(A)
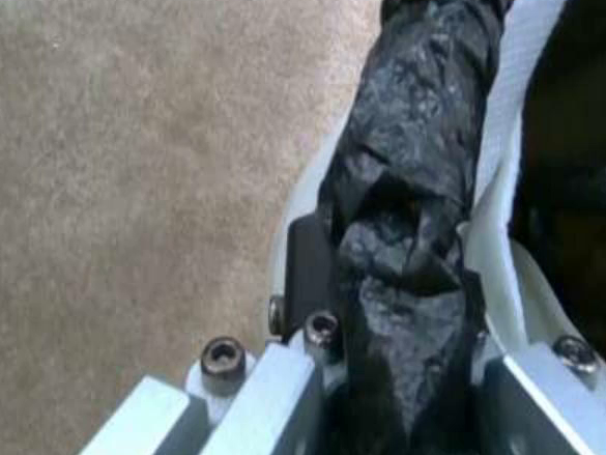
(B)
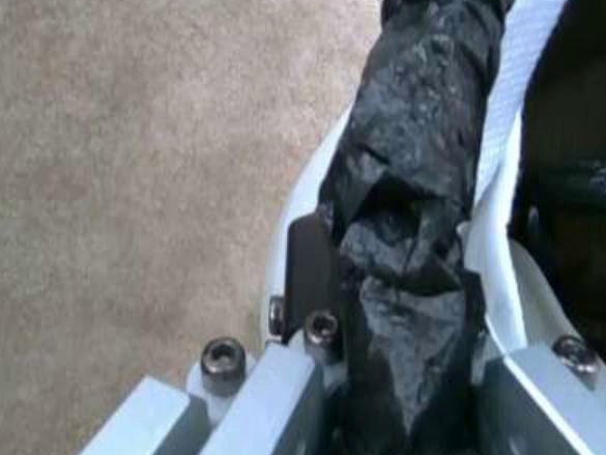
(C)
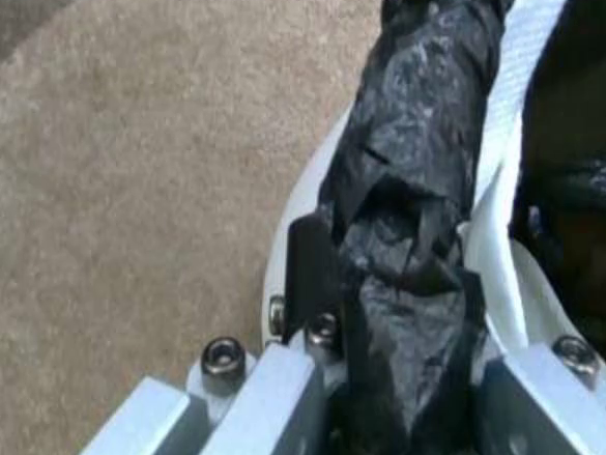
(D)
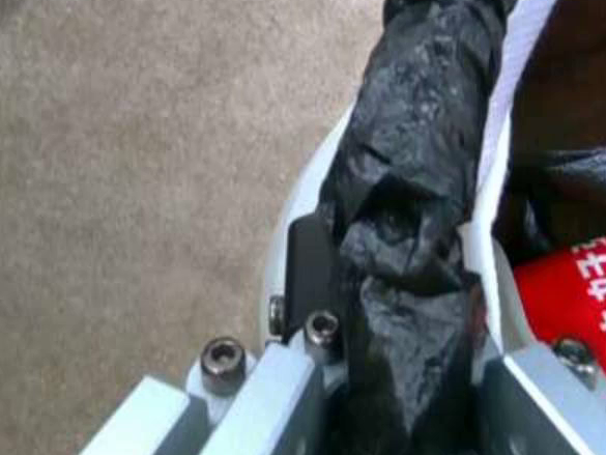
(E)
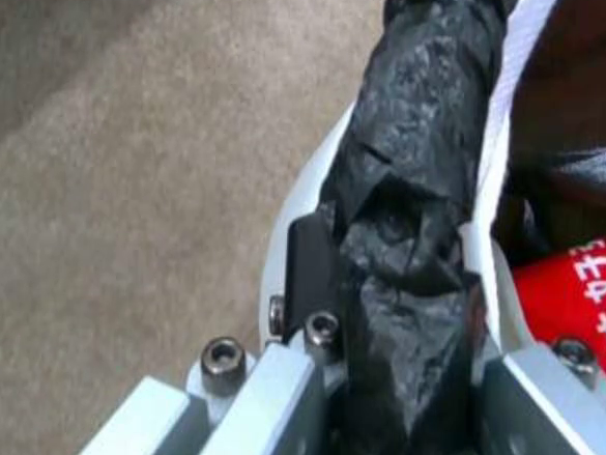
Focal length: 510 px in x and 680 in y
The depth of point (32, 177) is 45.4 cm.
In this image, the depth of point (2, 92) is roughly 47.3 cm.
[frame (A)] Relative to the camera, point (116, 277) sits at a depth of 44.5 cm.
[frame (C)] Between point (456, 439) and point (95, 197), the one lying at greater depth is point (95, 197).
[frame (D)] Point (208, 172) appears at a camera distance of 50.8 cm.
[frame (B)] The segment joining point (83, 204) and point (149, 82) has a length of 11.9 cm.
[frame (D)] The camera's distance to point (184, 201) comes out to 49.0 cm.
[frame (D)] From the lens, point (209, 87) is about 54.2 cm away.
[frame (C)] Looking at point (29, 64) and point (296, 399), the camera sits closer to point (296, 399).
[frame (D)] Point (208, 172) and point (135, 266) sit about 10.2 cm from each other.
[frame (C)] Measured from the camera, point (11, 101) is 40.0 cm away.
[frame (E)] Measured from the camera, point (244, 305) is 46.2 cm away.
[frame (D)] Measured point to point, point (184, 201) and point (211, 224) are 3.1 cm apart.
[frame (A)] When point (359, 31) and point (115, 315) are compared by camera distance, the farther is point (359, 31).
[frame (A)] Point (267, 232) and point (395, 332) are 40.6 cm apart.
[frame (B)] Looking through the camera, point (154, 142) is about 49.2 cm away.
